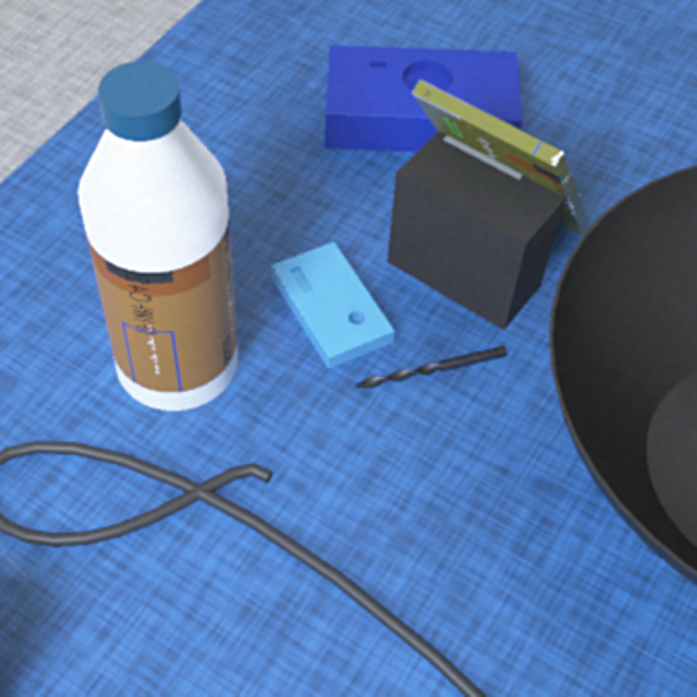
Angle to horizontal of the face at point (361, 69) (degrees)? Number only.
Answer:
1
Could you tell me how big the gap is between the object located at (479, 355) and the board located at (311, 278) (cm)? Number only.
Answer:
1.4
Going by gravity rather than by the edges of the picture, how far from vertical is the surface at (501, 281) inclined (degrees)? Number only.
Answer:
0
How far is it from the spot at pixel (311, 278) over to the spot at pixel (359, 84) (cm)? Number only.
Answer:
12.9
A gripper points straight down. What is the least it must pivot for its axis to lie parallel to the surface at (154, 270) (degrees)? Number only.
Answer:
0
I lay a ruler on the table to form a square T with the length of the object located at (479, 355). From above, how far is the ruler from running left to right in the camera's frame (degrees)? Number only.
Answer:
70
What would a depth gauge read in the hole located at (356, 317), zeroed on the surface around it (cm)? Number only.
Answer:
0.8
